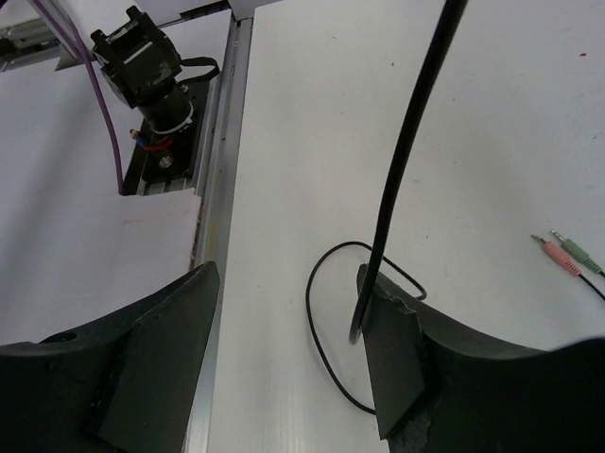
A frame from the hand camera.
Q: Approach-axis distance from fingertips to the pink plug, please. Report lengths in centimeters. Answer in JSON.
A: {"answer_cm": 9.6}
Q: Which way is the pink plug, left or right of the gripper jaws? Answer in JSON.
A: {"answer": "right"}
